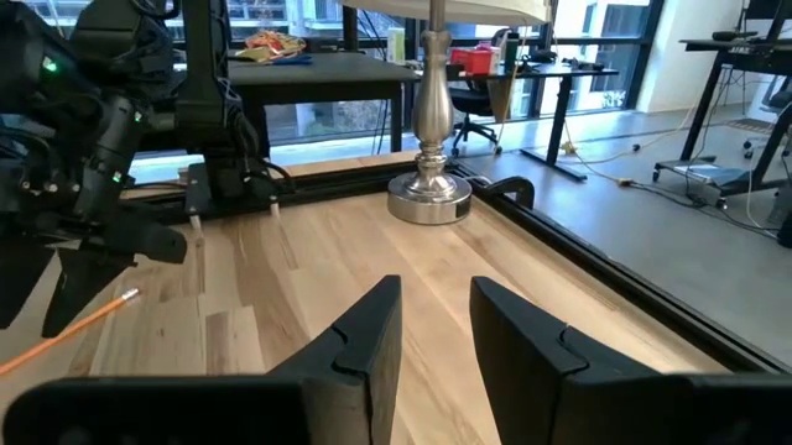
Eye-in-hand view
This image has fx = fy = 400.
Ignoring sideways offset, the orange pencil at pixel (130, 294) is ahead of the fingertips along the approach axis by 0.26 metres.
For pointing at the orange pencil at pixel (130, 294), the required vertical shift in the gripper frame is down.
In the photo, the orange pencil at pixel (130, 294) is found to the left of the gripper.
